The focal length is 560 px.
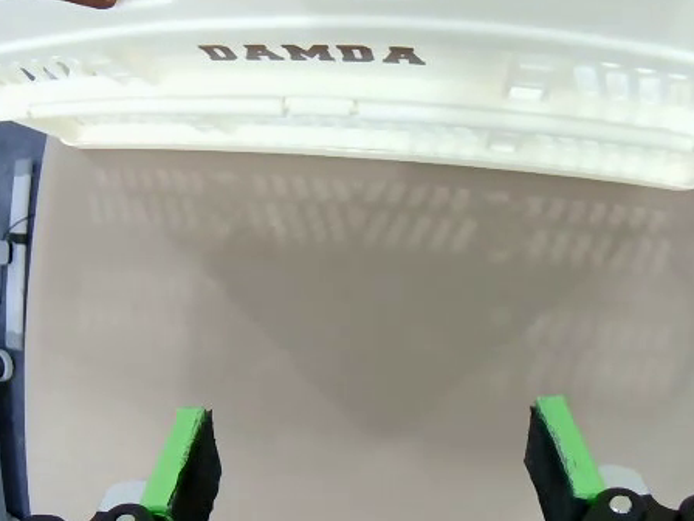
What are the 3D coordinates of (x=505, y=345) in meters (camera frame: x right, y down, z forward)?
(0.081, 0.043, 0.279)

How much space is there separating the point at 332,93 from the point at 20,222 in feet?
4.600

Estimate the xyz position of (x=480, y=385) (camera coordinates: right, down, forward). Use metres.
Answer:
(0.069, 0.064, 0.280)

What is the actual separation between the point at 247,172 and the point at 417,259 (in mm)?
106

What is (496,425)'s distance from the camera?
10.92 inches

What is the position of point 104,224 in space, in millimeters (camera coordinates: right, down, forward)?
(-149, -22, 324)

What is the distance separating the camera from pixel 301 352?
298 mm

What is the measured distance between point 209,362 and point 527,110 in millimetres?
216

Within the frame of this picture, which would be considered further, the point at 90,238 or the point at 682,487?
the point at 90,238

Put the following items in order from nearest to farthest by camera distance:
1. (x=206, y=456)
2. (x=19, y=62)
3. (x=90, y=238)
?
(x=206, y=456), (x=19, y=62), (x=90, y=238)

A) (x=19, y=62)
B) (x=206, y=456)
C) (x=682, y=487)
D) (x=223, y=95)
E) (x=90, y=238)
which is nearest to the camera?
(x=206, y=456)

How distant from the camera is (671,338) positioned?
0.262 metres

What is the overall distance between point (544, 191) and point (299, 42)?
0.175 metres

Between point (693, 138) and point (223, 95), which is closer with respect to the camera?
point (693, 138)

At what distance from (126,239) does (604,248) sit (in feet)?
0.889

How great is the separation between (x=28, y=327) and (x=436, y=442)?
0.269 m

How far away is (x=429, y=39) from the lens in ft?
0.450

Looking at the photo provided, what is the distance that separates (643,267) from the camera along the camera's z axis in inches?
10.50

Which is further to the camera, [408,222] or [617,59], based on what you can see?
[408,222]

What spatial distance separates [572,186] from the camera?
0.904 ft

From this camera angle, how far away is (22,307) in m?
1.304

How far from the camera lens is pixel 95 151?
328 mm

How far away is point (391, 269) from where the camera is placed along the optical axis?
29.1 cm
